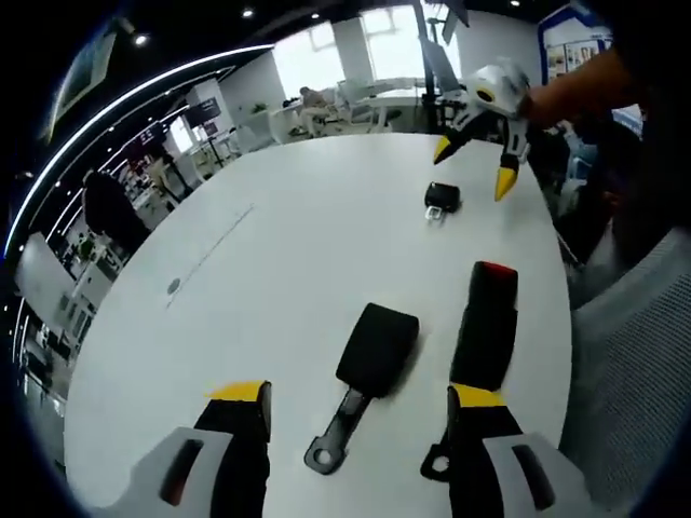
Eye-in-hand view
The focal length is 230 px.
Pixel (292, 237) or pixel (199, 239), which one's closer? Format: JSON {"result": "pixel (292, 237)"}
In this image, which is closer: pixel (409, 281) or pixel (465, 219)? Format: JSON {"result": "pixel (409, 281)"}
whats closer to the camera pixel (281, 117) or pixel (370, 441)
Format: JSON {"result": "pixel (370, 441)"}
